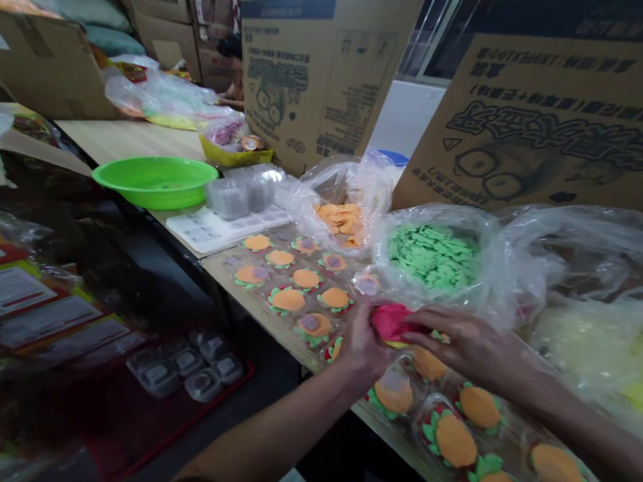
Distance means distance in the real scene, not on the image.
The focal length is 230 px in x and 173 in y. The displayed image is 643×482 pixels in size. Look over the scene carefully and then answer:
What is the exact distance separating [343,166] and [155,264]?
4.124ft

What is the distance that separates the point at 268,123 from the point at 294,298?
35.42 inches

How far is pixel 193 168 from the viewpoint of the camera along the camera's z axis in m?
0.682

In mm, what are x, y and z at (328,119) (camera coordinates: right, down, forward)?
(17, -472, 674)

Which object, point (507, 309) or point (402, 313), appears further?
point (507, 309)

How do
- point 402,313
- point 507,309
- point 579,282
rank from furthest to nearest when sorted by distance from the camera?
point 579,282
point 507,309
point 402,313

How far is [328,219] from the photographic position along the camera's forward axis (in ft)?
2.354

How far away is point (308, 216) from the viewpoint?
61.4cm

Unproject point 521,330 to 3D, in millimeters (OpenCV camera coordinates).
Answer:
(444, 265, 518)

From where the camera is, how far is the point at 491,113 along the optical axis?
48.0cm

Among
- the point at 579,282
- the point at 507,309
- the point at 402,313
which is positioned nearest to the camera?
the point at 402,313

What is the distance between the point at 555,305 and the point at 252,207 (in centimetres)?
77.8

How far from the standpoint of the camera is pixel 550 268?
48.8 centimetres

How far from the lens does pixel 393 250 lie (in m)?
0.585

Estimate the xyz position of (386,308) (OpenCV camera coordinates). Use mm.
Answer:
(90, 124, 317)

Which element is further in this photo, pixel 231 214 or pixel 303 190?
pixel 303 190

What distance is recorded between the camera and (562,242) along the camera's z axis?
1.784ft

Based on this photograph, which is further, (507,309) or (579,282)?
(579,282)

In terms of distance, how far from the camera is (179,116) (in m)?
1.279

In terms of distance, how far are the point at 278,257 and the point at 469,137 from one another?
565 mm

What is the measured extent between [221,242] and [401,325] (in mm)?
453

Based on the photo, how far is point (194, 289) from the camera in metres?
1.101

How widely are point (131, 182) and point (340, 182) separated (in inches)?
25.07
